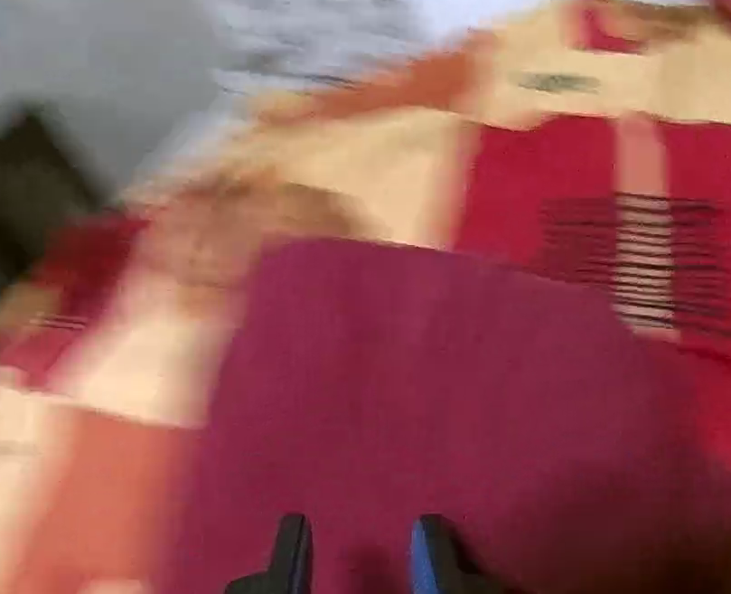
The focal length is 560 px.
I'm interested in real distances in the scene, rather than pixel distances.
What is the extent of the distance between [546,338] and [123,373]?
1.014 ft

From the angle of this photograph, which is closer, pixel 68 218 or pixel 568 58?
pixel 568 58

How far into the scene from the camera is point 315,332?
20.0cm

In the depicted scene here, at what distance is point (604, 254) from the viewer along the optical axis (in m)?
0.301

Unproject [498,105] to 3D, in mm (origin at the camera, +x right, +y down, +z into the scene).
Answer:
(104, -154, 416)

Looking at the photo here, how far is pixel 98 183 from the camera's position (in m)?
1.799

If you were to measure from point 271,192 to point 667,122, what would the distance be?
298 mm

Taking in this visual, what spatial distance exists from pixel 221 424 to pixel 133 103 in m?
1.586

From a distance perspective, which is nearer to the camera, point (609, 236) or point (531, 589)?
point (531, 589)

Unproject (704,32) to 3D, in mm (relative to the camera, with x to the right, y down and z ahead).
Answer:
(290, -244, 382)

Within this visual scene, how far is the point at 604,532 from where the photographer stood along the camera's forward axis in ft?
0.359

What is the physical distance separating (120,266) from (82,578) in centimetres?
34.5

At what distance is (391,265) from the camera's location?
0.634ft

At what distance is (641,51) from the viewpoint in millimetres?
376

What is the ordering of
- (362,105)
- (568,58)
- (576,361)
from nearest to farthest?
(576,361)
(568,58)
(362,105)

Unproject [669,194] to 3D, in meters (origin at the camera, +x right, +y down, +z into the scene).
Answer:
(0.183, -0.069, 0.301)

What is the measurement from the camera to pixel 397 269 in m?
0.191

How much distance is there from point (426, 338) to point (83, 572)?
277 mm

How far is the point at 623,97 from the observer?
35.9cm

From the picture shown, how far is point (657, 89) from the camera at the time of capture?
34.6 centimetres

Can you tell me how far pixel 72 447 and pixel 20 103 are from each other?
5.666 ft

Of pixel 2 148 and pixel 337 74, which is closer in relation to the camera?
pixel 337 74

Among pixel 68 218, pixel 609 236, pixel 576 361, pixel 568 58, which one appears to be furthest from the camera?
pixel 68 218
